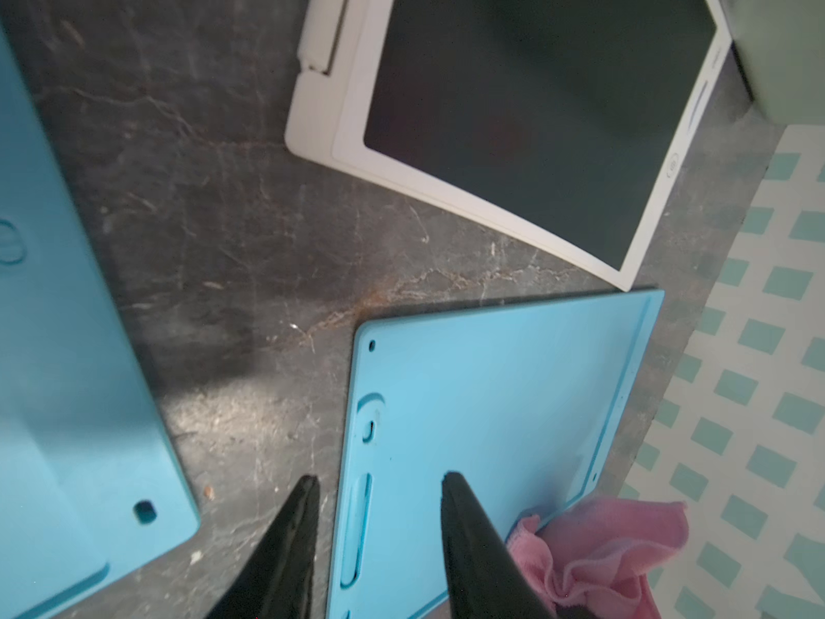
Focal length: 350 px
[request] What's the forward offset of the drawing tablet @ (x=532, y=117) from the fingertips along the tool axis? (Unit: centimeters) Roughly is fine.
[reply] Approx. 9 cm
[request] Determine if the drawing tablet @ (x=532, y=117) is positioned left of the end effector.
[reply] No
